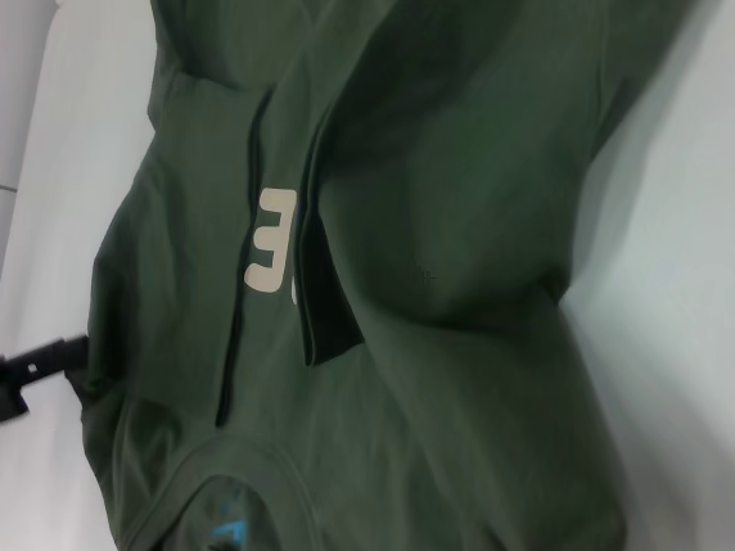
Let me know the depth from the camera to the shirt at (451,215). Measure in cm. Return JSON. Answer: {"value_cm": 27.0}
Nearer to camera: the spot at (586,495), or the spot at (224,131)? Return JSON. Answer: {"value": "spot at (586,495)"}
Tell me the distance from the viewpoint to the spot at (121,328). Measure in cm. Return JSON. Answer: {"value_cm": 47.9}
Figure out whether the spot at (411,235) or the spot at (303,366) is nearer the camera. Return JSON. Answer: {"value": "spot at (411,235)"}
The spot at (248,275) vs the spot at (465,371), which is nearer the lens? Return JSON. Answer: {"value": "spot at (465,371)"}
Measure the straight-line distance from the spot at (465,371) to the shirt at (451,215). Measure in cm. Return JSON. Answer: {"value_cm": 5.8}
